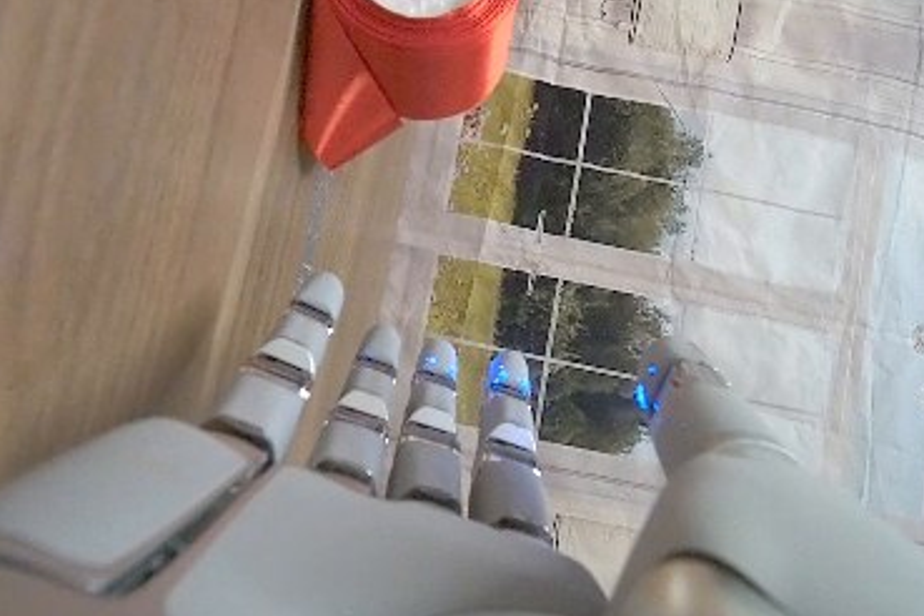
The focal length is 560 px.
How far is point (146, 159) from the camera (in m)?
0.146
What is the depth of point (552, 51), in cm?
59.2
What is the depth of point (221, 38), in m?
0.171
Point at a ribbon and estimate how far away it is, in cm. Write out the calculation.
Pixel: (399, 66)
Edges: (310, 25), (510, 42)
Size in pixels = √((510 - 310)² + (42 - 25)²) = 201 px
Physical size ≈ 8.5 cm
Depth = focal length · physical size / size in pixels = 560 · 8.5 / 201 = 23.7 cm
